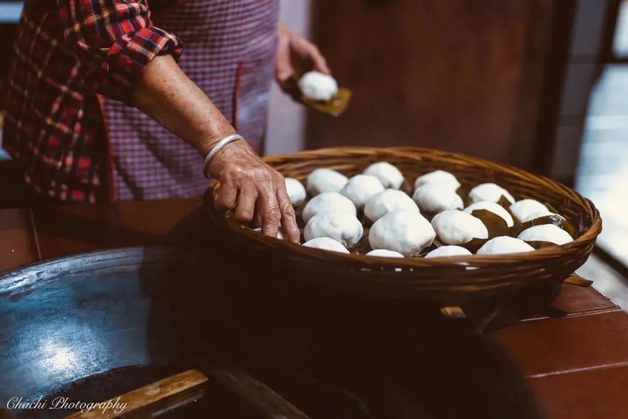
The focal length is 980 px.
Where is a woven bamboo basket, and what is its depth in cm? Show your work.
Location: (421, 269)
Endpoints: (214, 226), (594, 238)
Size in pixels = √((594 - 214)² + (238 - 226)²) = 380 px
Real size ≈ 43.0 cm
Distance = focal length · real size / size in pixels = 980 · 43.0 / 380 = 110.9 cm
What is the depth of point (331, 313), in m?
1.139
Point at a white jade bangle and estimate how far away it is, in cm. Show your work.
Location: (218, 149)
Endpoints: (203, 172), (234, 134)
Size in pixels = √((234 - 203)² + (172 - 134)²) = 49 px
Real size ≈ 6.4 cm
Distance = focal length · real size / size in pixels = 980 · 6.4 / 49 = 128.0 cm
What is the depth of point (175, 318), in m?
1.240
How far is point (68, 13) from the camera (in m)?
1.297
